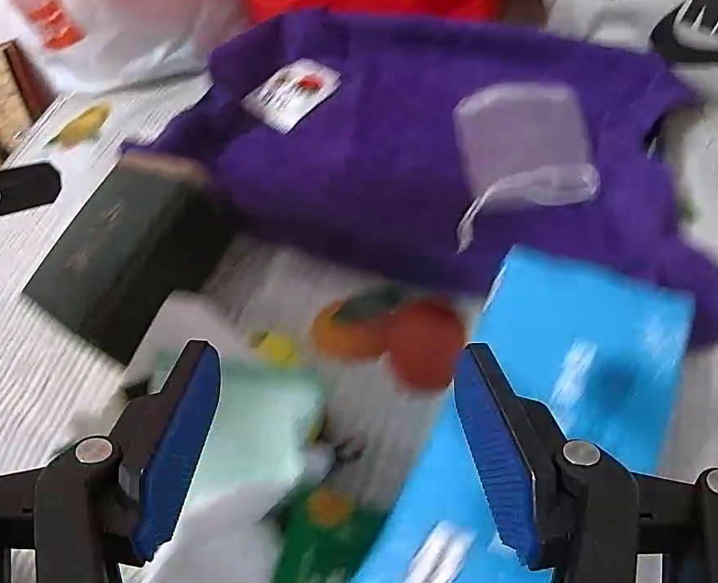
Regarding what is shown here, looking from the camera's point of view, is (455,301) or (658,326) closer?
(658,326)

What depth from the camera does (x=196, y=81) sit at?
1.462 ft

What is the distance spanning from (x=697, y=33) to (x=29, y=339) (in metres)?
0.526

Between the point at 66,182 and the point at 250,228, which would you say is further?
the point at 66,182

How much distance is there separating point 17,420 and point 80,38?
13.44 inches

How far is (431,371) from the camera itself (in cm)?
25.5

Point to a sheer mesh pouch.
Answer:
[525,143]

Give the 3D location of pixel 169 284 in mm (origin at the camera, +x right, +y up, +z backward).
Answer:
(-109, 2, -280)

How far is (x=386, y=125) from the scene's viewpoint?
0.346 metres

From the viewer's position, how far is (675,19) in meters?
0.261

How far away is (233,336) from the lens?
0.221 metres

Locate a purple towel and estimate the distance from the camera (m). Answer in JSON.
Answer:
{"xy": [394, 157], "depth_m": 0.328}

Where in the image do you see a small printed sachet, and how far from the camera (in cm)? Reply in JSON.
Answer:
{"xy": [290, 92], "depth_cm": 38.2}

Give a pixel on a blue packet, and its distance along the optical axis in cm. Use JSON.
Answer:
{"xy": [616, 377], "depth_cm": 17.2}

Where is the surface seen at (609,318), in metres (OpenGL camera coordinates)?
(0.099, -0.013, -0.184)

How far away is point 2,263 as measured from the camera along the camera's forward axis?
0.372 metres

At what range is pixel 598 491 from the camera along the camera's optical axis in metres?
0.070

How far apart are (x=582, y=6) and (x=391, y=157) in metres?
0.187

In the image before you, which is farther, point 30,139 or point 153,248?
point 30,139

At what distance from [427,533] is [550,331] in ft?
0.292

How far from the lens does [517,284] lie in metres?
0.204
